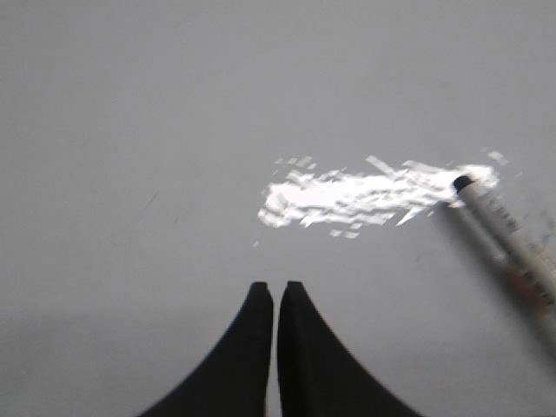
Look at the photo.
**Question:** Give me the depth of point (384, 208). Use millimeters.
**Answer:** Close to 257 millimeters.

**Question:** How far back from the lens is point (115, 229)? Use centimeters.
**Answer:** Approximately 24.3 centimeters.

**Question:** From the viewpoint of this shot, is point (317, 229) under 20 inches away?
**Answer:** yes

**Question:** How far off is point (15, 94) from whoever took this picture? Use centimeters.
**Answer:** 27.7 centimeters.

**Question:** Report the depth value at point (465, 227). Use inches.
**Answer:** It's about 10.0 inches away.

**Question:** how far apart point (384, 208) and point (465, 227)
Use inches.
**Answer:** About 1.9 inches, straight-line.

